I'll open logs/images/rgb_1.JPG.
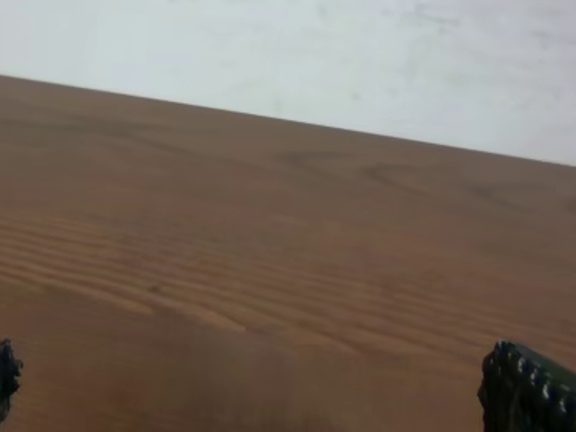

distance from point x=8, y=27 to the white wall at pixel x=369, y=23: 43 cm.
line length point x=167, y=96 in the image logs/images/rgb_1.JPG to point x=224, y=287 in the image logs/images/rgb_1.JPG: 34 cm.
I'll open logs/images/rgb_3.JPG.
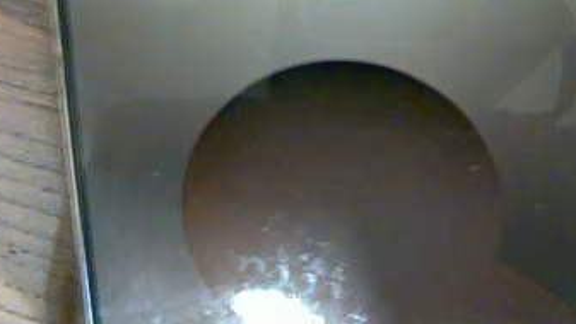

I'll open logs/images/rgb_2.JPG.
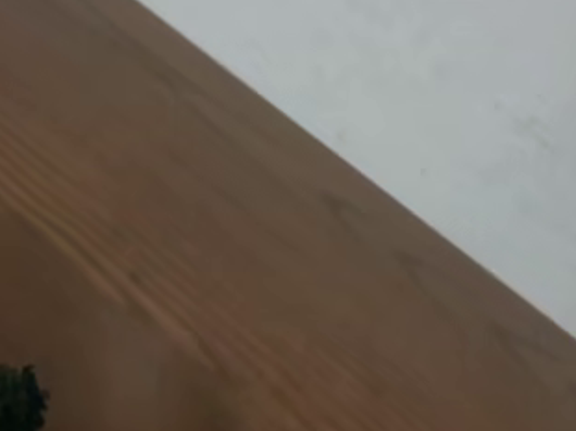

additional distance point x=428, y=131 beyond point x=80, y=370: 31 cm.
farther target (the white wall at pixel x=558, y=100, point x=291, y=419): The white wall at pixel x=558, y=100.
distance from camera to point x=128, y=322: 32 cm.
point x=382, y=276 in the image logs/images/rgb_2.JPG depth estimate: 50 cm.
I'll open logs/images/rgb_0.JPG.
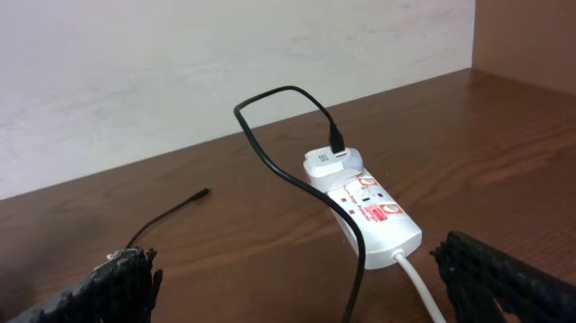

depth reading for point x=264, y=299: 27 cm.
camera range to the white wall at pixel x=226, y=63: 55 cm.
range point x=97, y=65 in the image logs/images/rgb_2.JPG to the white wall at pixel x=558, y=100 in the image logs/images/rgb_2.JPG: 41 cm.
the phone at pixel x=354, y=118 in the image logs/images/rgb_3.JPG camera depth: 8 cm.
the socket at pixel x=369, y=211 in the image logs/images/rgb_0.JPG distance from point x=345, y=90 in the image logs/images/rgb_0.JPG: 38 cm.
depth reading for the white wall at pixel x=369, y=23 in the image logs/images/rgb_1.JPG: 55 cm.
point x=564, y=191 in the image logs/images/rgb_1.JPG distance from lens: 56 cm.
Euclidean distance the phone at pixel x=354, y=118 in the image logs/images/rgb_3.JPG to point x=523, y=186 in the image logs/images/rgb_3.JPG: 3 cm.
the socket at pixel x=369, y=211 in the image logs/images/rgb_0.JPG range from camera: 30 cm.
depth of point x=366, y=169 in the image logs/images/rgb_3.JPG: 8 cm.
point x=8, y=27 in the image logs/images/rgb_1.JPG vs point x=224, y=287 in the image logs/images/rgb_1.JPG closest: Point x=224, y=287 in the image logs/images/rgb_1.JPG.
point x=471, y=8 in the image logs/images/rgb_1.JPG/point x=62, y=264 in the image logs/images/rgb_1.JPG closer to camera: Point x=62, y=264 in the image logs/images/rgb_1.JPG.
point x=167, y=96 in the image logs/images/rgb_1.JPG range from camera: 61 cm.
